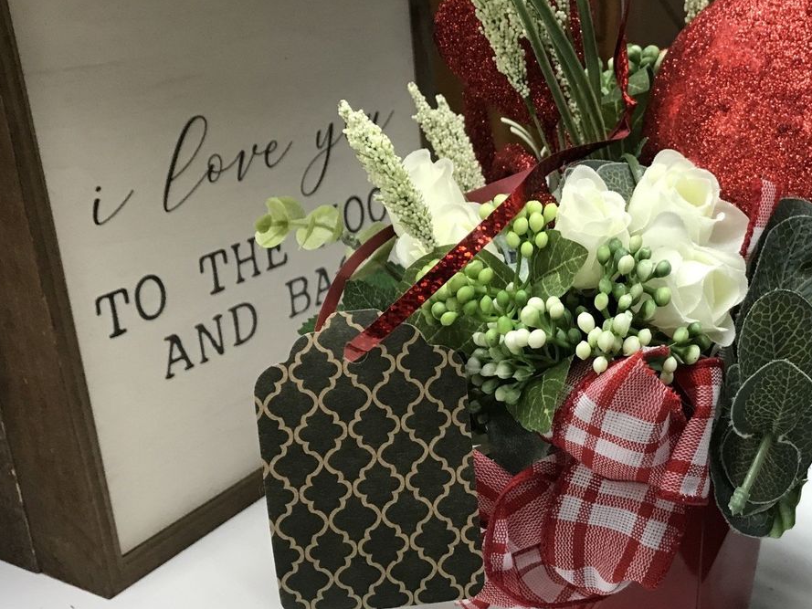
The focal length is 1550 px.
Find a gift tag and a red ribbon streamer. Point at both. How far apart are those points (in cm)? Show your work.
Gift tag: at (370, 472), depth ≈ 57.3 cm
Red ribbon streamer: at (479, 234), depth ≈ 54.8 cm
Offset across the image ≈ 9.6 cm
Depth offset = 57.3 − 54.8 = 2.5 cm
Distance = √(offset across the image² + depth offset²) = √(9.6² + 2.5²) = 9.9 cm
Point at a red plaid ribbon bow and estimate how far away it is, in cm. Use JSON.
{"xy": [600, 489], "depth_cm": 56.9}
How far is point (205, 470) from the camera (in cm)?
82.4
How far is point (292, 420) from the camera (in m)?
0.564
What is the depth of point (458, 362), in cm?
56.1
